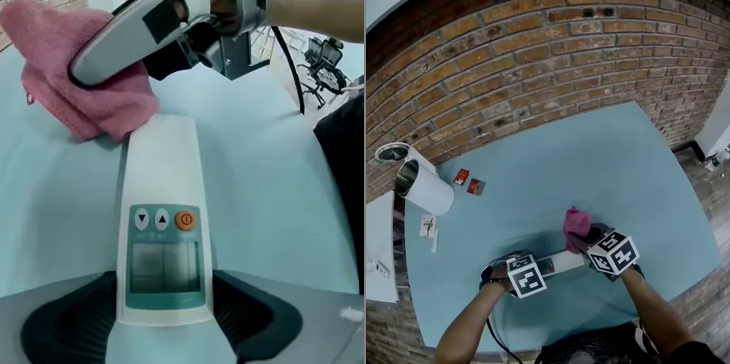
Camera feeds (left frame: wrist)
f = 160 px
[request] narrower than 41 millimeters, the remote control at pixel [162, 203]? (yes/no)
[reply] no
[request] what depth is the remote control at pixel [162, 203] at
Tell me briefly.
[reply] The distance between the lens and the remote control at pixel [162, 203] is 106 millimeters.
